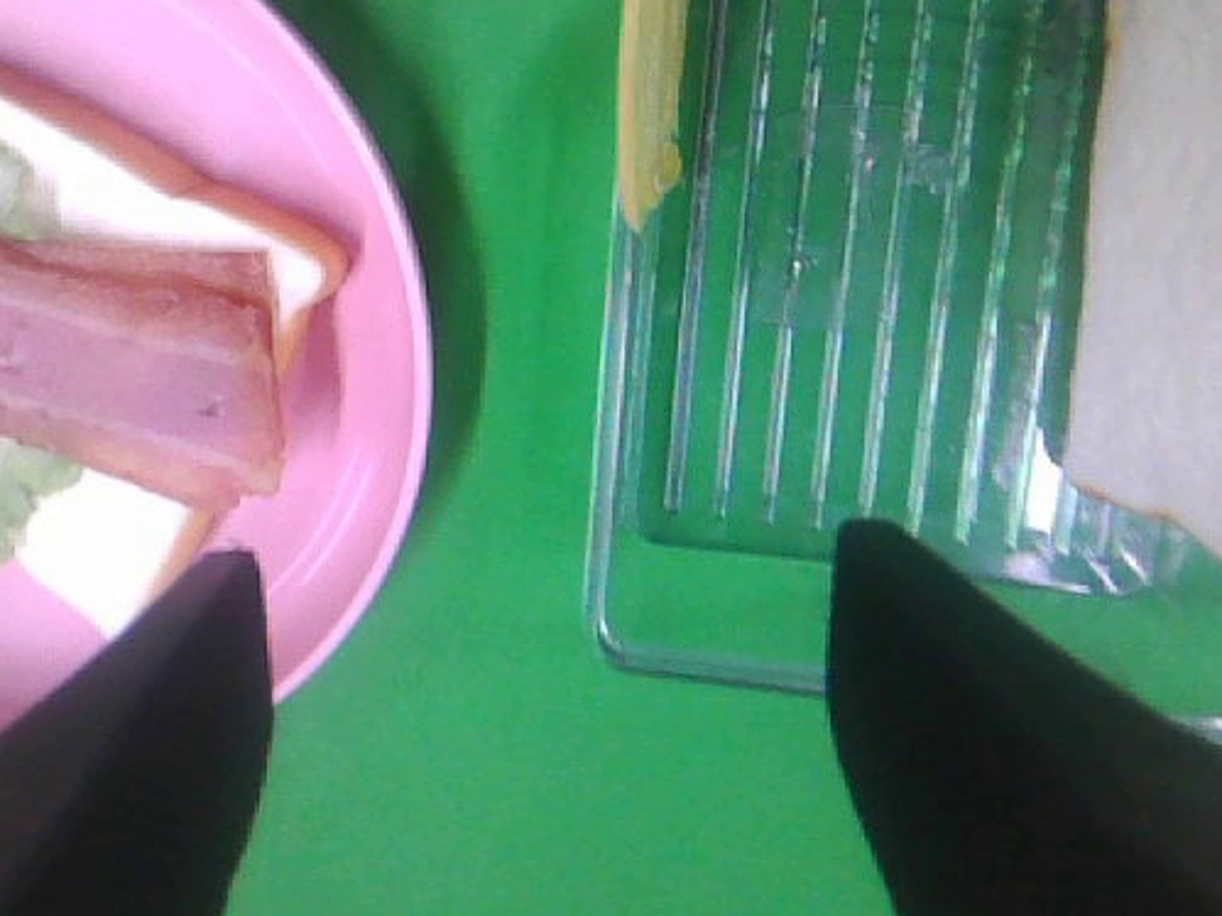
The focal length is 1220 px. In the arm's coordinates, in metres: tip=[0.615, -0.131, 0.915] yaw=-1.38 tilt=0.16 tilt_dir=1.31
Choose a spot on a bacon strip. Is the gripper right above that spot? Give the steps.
Bacon strip: at (126, 368)
Going straight down, the gripper lands at: (618, 226)
Offset right in the picture: about -0.106 m
Offset up in the picture: about -0.029 m
Picture right, in the arm's axes = (cos(yaw), sin(yaw)) = (cos(-1.38), sin(-1.38)) = (0.190, -0.982)
Picture up, in the arm's axes = (-sin(yaw), cos(yaw)) = (0.982, 0.190)
Move = offset right * picture right + offset up * picture up = -0.106 * (0.190, -0.982) + (-0.029) * (0.982, 0.190) = (-0.049, 0.099) m
New position = tip + move = (0.615, -0.131) + (-0.049, 0.099) = (0.566, -0.032) m
Distance to move = sqrt((-0.049)^2 + 0.099^2) = 0.110 m
Lined up (within 0.02 m)? 0.110 >= 0.02, so no
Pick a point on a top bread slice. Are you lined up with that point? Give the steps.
Top bread slice: at (1188, 429)
Going straight down, the gripper lands at: (618, 226)
Offset right in the picture: about 0.109 m
Offset up in the picture: about -0.021 m
Picture right, in the arm's axes = (cos(yaw), sin(yaw)) = (cos(-1.38), sin(-1.38)) = (0.190, -0.982)
Picture up, in the arm's axes = (-sin(yaw), cos(yaw)) = (0.982, 0.190)
Move = offset right * picture right + offset up * picture up = 0.109 * (0.190, -0.982) + (-0.021) * (0.982, 0.190) = (0.000, -0.111) m
New position = tip + move = (0.615, -0.131) + (0.000, -0.111) = (0.615, -0.242) m
Distance to move = sqrt(0.000^2 + (-0.111)^2) = 0.111 m
Lined up (within 0.02 m)? 0.111 >= 0.02, so no
